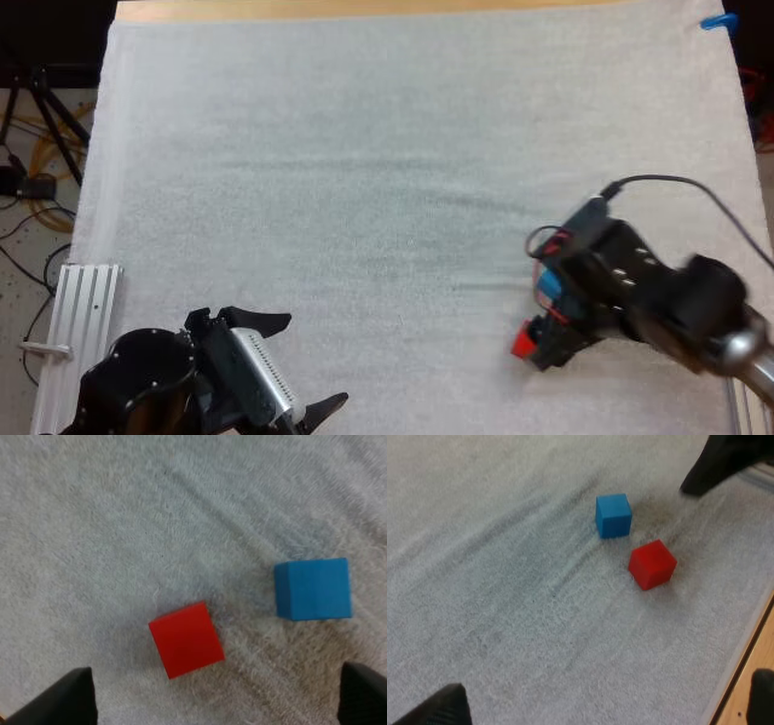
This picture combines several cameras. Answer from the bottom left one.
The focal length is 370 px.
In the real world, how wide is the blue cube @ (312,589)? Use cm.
roughly 4.8 centimeters
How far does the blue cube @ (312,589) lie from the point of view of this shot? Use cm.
Close to 22.9 centimeters.
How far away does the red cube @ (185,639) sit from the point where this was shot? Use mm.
Looks like 232 millimeters.
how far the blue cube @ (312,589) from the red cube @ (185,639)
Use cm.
roughly 8.5 centimeters
